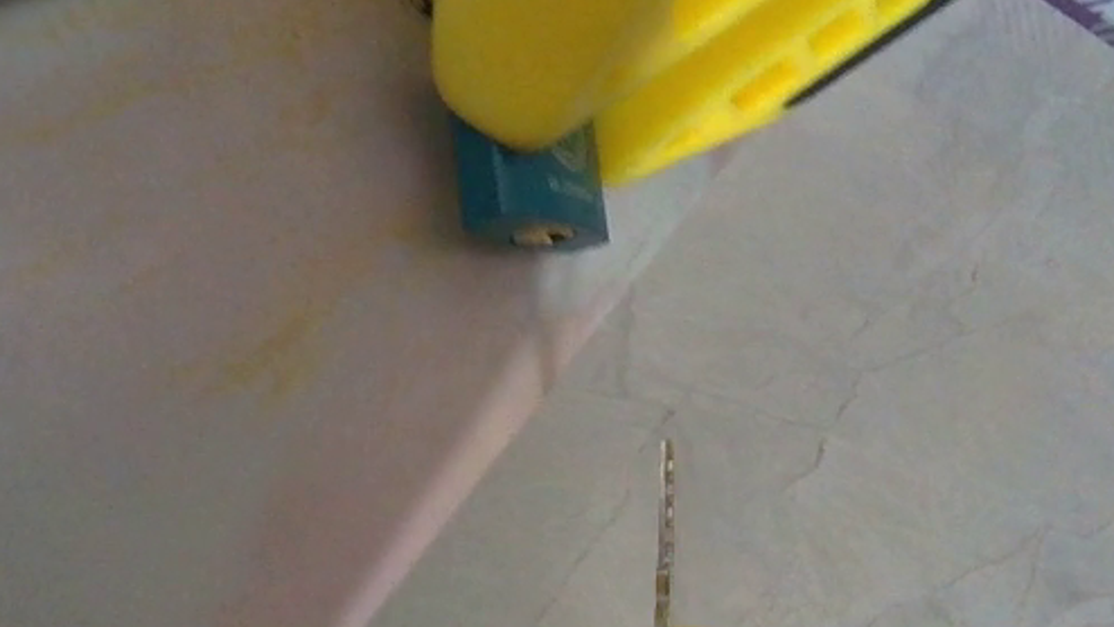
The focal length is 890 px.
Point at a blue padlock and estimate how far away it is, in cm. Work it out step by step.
Position in the image: (522, 197)
Endpoints: (459, 178), (600, 188)
Span in the image = √((600 - 459)² + (188 - 178)²) = 141 px
True span ≈ 1.8 cm
Distance = focal length × true span / span in the image = 890 × 1.8 / 141 = 11.4 cm
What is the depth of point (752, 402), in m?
0.312
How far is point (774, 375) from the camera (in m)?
0.322
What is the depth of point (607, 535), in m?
0.264
